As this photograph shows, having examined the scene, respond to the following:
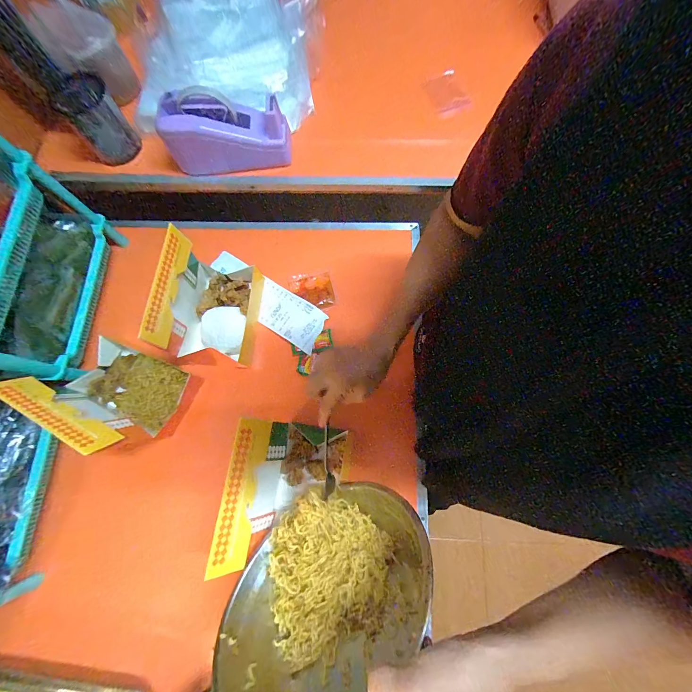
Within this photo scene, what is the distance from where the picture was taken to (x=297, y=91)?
1.867 ft

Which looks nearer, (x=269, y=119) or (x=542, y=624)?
(x=542, y=624)

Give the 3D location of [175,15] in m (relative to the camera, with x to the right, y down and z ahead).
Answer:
(-0.267, -0.519, 0.490)

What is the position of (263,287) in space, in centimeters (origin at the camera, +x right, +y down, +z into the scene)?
(-15.9, -11.2, 60.1)

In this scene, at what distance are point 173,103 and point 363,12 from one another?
0.499m

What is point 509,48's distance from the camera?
81.0 centimetres

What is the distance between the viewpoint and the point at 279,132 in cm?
50.9

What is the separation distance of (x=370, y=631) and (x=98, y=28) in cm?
93.0

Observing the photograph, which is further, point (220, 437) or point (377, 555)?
point (220, 437)

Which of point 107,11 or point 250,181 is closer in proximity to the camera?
point 250,181

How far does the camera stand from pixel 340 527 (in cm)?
39.0

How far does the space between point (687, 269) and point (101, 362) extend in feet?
2.546

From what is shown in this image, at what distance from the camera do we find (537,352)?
1.230 feet

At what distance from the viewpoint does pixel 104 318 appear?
0.595 m

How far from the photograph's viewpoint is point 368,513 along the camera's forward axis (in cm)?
39.8

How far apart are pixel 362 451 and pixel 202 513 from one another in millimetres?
306

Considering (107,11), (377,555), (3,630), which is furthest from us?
(107,11)

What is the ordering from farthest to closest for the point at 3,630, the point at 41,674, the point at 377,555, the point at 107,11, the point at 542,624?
1. the point at 107,11
2. the point at 3,630
3. the point at 41,674
4. the point at 377,555
5. the point at 542,624

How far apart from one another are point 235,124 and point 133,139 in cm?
24.7

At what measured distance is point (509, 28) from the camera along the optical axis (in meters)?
0.761

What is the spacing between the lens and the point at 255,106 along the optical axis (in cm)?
53.7

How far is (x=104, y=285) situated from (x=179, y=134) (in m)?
0.314

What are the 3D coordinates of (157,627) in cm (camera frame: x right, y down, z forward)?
(-28.7, 42.8, 47.5)
